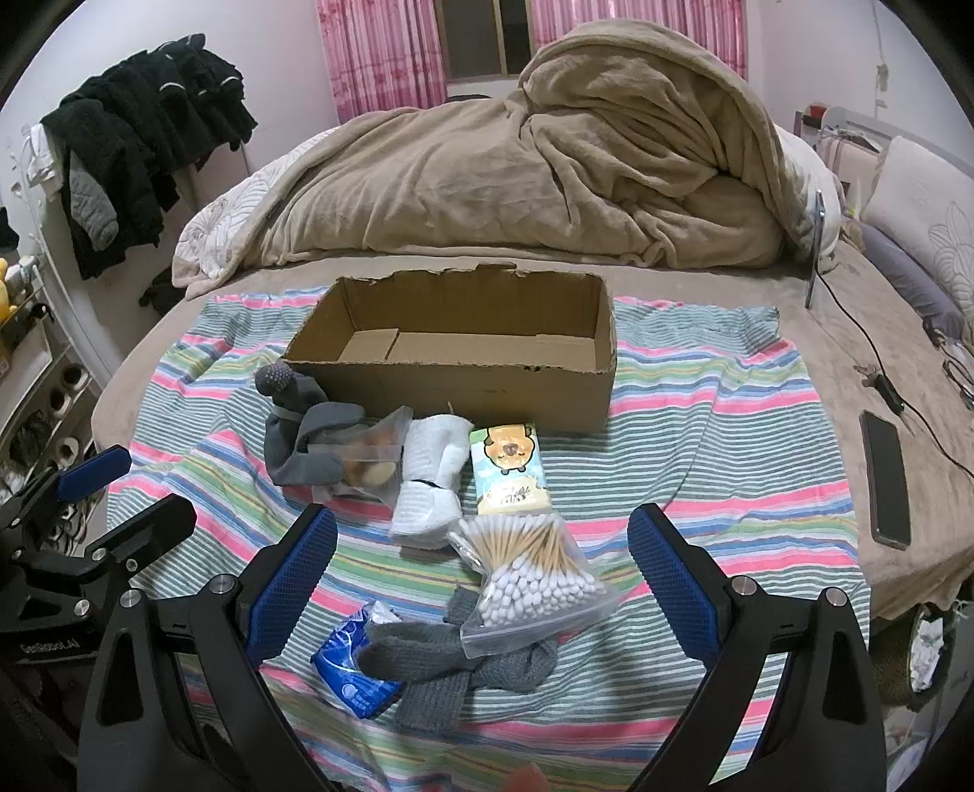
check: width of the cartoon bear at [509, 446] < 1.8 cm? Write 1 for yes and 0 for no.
0
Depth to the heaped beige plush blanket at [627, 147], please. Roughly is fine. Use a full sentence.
Relative to the camera, the heaped beige plush blanket at [627, 147] sits at a depth of 42 cm.
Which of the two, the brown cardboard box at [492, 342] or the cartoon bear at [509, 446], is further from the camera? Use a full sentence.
Of the brown cardboard box at [492, 342] and the cartoon bear at [509, 446], the one sitting further away is the brown cardboard box.
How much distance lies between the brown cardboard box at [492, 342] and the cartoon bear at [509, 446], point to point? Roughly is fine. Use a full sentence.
distance from the brown cardboard box at [492, 342] to the cartoon bear at [509, 446] is roughly 14 cm
